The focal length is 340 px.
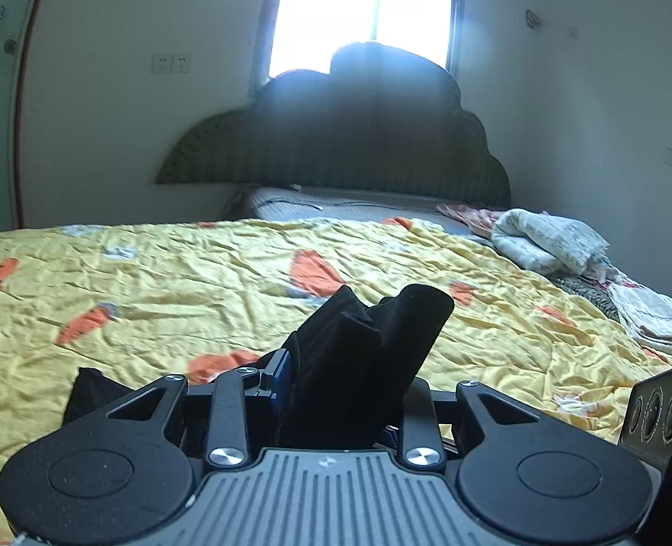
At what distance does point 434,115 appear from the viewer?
5.120 feet

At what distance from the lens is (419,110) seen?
1.519 m

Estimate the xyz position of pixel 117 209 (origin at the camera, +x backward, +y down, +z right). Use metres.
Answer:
(-1.203, -0.282, -0.935)

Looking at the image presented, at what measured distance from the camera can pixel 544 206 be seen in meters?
1.815

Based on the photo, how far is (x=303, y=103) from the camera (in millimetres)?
1322

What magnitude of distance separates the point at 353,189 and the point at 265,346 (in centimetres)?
130.9

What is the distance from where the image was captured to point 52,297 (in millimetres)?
341

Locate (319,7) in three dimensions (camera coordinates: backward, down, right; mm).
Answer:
(-1220, -1266, -65)

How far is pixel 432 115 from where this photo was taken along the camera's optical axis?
1558 mm

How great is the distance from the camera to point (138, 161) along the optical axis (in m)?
1.168

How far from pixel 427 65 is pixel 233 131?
1.037 metres

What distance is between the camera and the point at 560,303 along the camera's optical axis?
0.619 meters

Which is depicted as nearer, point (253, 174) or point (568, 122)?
point (253, 174)

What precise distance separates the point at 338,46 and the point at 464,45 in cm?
83.2

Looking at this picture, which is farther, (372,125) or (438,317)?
(372,125)

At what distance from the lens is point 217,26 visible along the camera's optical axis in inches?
42.23

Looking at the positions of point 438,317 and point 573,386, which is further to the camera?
point 573,386

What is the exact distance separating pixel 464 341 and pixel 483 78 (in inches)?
74.53

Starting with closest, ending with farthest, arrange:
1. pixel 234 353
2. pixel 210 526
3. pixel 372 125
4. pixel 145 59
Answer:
pixel 210 526
pixel 234 353
pixel 145 59
pixel 372 125

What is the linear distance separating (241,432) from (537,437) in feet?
0.230

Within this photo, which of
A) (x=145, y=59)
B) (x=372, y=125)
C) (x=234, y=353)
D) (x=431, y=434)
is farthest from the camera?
(x=372, y=125)

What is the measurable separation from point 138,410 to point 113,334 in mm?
313

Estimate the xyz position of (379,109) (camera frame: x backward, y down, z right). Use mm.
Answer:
(-1450, -775, 211)
